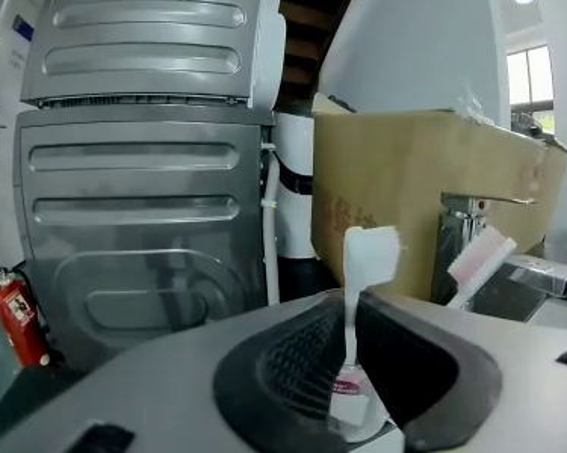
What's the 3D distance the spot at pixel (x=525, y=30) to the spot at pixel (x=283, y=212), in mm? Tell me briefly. approx 3900 mm
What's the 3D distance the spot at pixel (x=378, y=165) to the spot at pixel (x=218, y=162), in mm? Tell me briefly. approx 285 mm
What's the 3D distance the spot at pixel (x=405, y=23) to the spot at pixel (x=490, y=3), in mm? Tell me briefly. approx 517 mm
